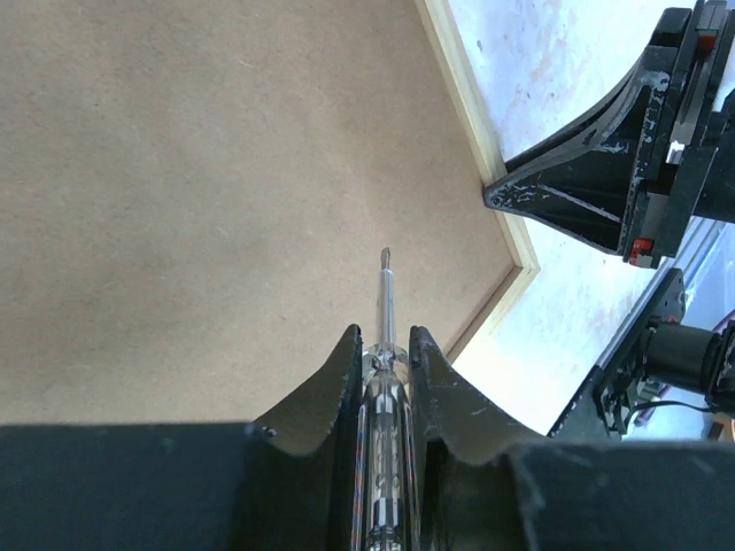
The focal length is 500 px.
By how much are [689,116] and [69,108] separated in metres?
0.214

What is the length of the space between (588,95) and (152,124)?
317mm

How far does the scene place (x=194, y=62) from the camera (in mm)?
178

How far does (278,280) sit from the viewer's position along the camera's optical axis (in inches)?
8.37

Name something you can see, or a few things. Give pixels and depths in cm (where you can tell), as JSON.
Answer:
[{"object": "clear-handled screwdriver", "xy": [386, 301]}, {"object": "wooden rail", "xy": [465, 115], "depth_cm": 27.6}, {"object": "board", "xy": [147, 172], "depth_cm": 17.3}]

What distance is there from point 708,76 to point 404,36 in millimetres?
133

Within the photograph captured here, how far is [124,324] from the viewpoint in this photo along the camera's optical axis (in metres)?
0.175

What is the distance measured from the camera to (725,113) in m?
0.175

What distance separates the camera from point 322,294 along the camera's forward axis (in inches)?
9.01

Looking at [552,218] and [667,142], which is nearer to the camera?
[667,142]

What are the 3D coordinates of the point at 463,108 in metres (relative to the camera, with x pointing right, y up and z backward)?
(0.054, 0.093, -0.274)

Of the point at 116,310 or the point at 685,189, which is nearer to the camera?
the point at 116,310

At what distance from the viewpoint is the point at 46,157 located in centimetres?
15.3

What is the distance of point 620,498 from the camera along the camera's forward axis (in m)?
0.031

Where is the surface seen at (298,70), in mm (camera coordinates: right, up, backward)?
(-29, 85, -206)

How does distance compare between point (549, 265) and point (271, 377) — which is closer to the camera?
point (271, 377)

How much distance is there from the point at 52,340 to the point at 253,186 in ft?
0.286

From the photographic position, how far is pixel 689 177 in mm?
191
